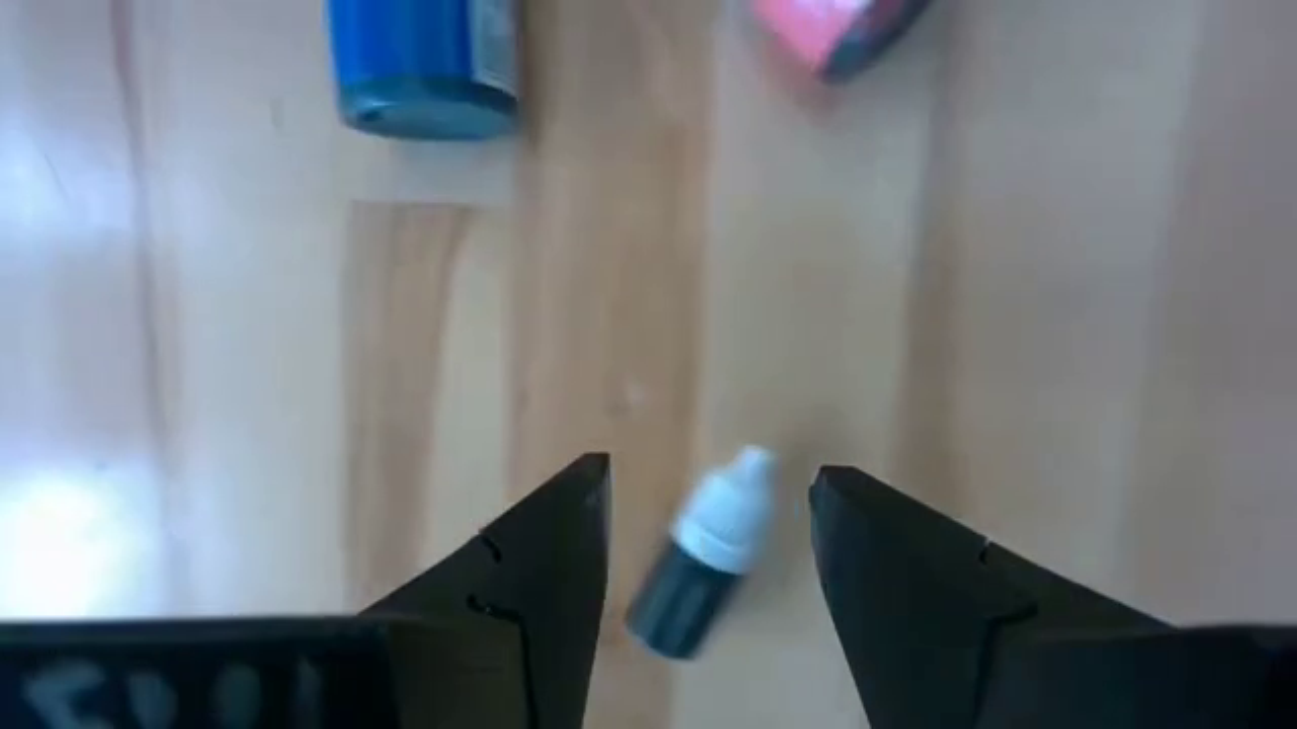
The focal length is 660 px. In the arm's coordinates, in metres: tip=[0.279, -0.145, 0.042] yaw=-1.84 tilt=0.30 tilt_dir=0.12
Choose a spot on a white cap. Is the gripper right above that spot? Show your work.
White cap: pixel (722, 519)
Where the gripper would land: (720, 443)
Offset right in the picture ≈ 0.000 m
Offset up in the picture ≈ -0.015 m
Picture right, in the arm's axes = (cos(yaw), sin(yaw)) = (cos(-1.84), sin(-1.84)) = (-0.266, -0.964)
Picture up, in the arm's axes = (-sin(yaw), cos(yaw)) = (0.964, -0.266)
Move = offset right · picture right + offset up · picture up = 0.000 · (-0.266, -0.964) + (-0.015) · (0.964, -0.266) = (-0.014, 0.004) m
New position = tip + move = (0.279, -0.145) + (-0.014, 0.004) = (0.265, -0.141) m
Length of the move = √((-0.014)² + 0.004²) = 0.015 m
Lined up (within 0.02 m)? 0.015 < 0.02, so yes
